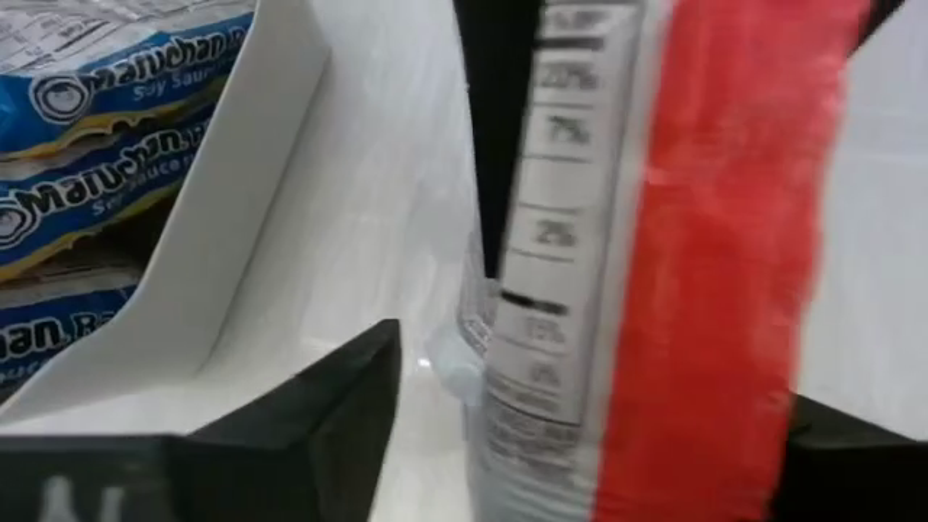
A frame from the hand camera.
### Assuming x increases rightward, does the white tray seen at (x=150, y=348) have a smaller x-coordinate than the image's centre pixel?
yes

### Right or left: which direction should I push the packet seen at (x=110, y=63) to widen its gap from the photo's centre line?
left

